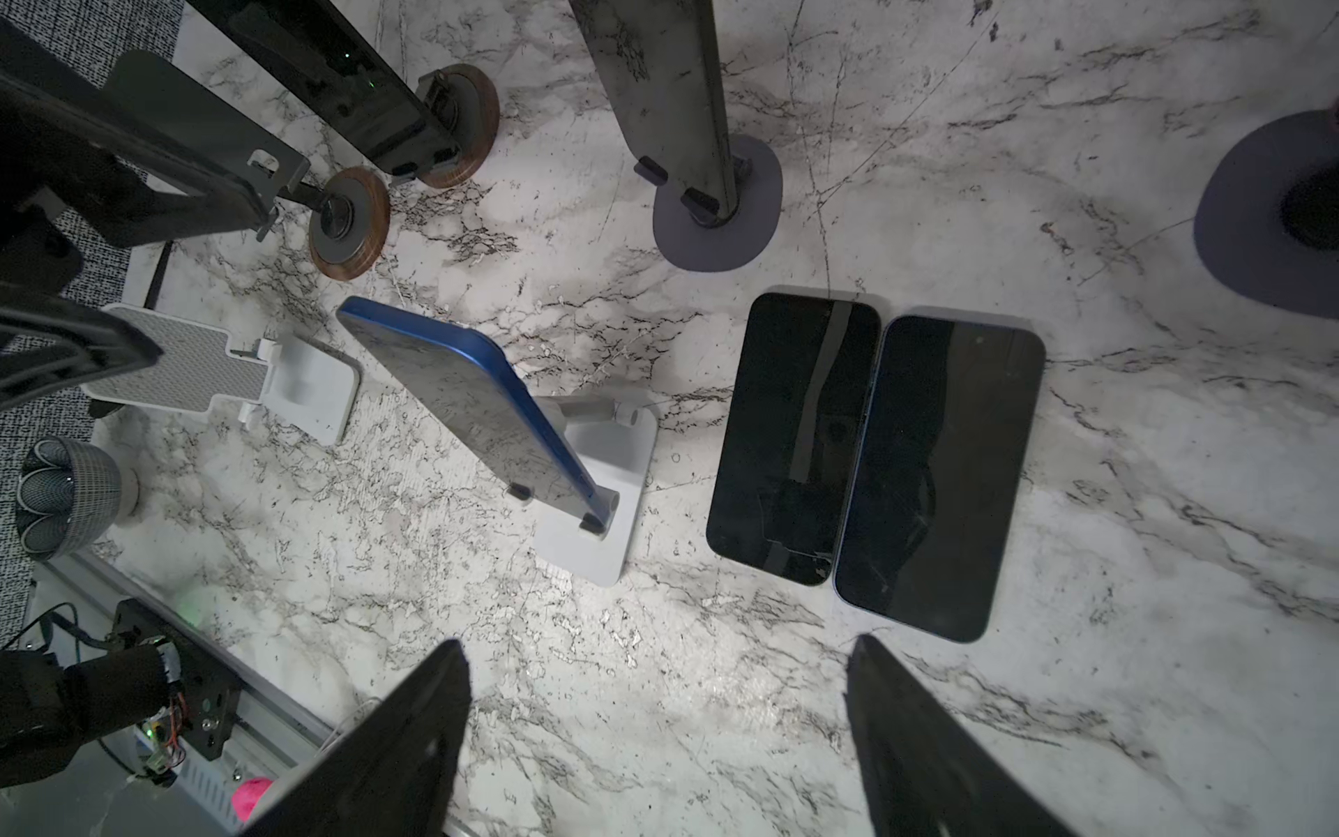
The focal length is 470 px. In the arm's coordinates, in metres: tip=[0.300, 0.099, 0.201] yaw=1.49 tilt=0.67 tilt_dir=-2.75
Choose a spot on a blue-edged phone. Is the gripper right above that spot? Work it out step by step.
Blue-edged phone: pixel (448, 364)
Spot straight below the gripper: (755, 534)
Offset right in the image ≈ -0.074 m
Offset up in the image ≈ 0.067 m
Image right, in the arm's axes = (cos(yaw), sin(yaw)) = (cos(1.49), sin(1.49)) = (0.081, 0.997)
Image up, in the arm's axes = (-sin(yaw), cos(yaw)) = (-0.997, 0.081)
Move = offset right × image right + offset up × image up = -0.074 × (0.081, 0.997) + 0.067 × (-0.997, 0.081) = (-0.073, -0.068) m
New position = tip + move = (0.300, 0.099) + (-0.073, -0.068) = (0.227, 0.031) m
Distance to move = √((-0.073)² + (-0.068)²) = 0.100 m
Lined up (within 0.02 m)? 0.100 ≥ 0.02, so no
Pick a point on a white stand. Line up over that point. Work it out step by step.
White stand: pixel (611, 434)
Spot straight below the gripper: (755, 534)
Offset right in the image ≈ -0.089 m
Offset up in the image ≈ 0.055 m
Image right, in the arm's axes = (cos(yaw), sin(yaw)) = (cos(1.49), sin(1.49)) = (0.081, 0.997)
Image up, in the arm's axes = (-sin(yaw), cos(yaw)) = (-0.997, 0.081)
Move = offset right × image right + offset up × image up = -0.089 × (0.081, 0.997) + 0.055 × (-0.997, 0.081) = (-0.062, -0.084) m
New position = tip + move = (0.300, 0.099) + (-0.062, -0.084) = (0.238, 0.015) m
Distance to move = √((-0.062)² + (-0.084)²) = 0.104 m
Lined up to begin with (within 0.02 m)? 0.104 ≥ 0.02, so no
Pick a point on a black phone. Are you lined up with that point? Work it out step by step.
Black phone: pixel (811, 341)
Spot straight below the gripper: (755, 534)
Offset right in the image ≈ 0.034 m
Offset up in the image ≈ 0.100 m
Image right, in the arm's axes = (cos(yaw), sin(yaw)) = (cos(1.49), sin(1.49)) = (0.081, 0.997)
Image up, in the arm's axes = (-sin(yaw), cos(yaw)) = (-0.997, 0.081)
Move = offset right × image right + offset up × image up = 0.034 × (0.081, 0.997) + 0.100 × (-0.997, 0.081) = (-0.097, 0.042) m
New position = tip + move = (0.300, 0.099) + (-0.097, 0.042) = (0.203, 0.141) m
Distance to move = √((-0.097)² + 0.042²) = 0.106 m
Lined up (within 0.02 m)? 0.106 ≥ 0.02, so no
